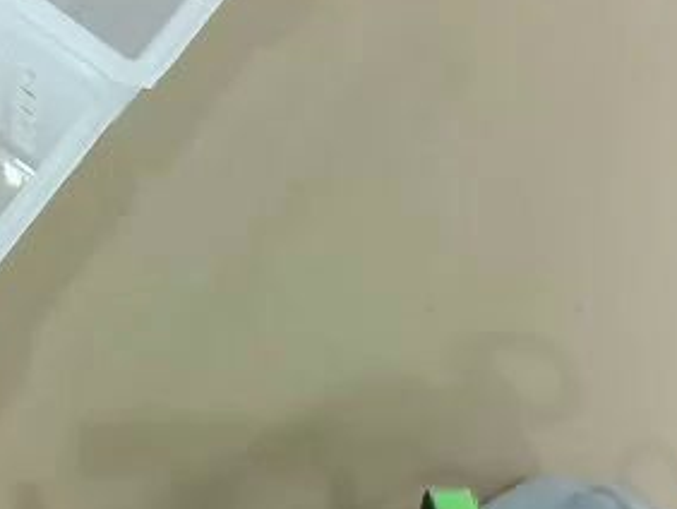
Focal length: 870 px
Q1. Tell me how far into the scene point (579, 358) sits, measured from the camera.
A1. about 0.308 m

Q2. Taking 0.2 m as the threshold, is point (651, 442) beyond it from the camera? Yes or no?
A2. yes

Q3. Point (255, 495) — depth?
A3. about 0.261 m

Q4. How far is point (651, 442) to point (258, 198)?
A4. about 0.175 m

